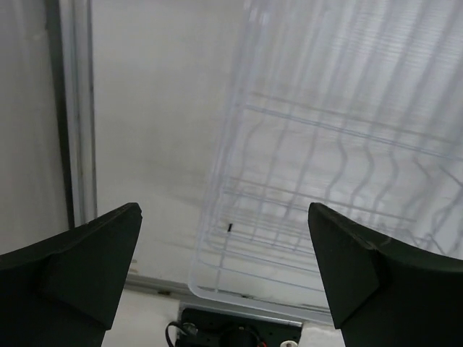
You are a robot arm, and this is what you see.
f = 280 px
Which way is the rack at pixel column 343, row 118 from the fingertips, left or right, and how far? Measure in centimetres. 13.5 to the right
Forward distance along the gripper's pointing direction, fingertips to the rack? Measure in centimetres. Number only. 18.0
